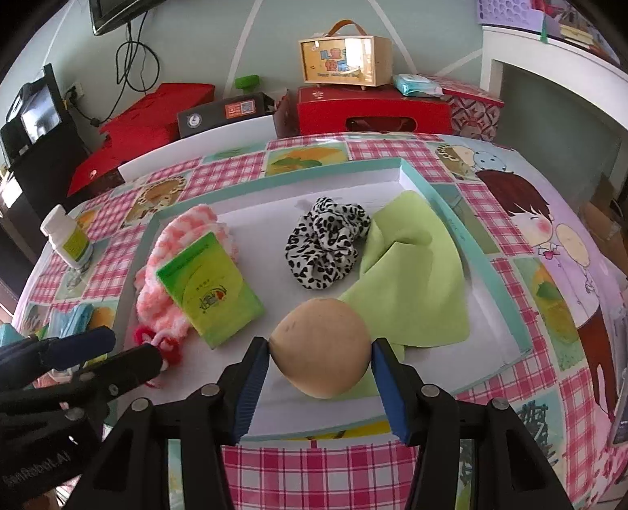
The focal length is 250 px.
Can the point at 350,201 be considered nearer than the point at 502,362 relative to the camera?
No

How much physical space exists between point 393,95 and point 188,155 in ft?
1.483

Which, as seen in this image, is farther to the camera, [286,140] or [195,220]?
[286,140]

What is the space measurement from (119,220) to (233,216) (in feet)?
0.814

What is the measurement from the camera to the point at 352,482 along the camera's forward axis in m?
0.094

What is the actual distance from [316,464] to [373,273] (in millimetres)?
129

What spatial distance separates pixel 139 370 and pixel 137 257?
15.5 cm

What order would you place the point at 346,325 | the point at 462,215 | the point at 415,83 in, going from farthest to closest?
the point at 415,83 > the point at 462,215 > the point at 346,325

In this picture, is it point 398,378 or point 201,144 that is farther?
point 201,144

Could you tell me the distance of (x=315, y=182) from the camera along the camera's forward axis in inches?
10.25

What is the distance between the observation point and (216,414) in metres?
0.065

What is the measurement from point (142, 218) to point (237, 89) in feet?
1.755

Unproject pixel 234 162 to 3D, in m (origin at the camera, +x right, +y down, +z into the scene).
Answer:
(-0.123, -0.145, 0.355)

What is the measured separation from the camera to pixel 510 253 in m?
0.184

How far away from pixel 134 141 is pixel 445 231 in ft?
2.023

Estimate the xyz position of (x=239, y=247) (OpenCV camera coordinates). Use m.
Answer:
(-0.069, -0.007, 0.224)

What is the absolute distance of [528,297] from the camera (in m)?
0.150

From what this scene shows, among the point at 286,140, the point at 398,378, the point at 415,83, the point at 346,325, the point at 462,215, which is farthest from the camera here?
the point at 415,83

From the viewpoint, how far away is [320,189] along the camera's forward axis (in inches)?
10.47

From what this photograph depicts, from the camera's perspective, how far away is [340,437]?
115 mm

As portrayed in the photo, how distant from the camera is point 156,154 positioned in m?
0.434

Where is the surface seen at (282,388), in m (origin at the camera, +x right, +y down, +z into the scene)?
(-0.020, 0.082, 0.137)

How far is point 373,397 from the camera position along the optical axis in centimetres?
12.8
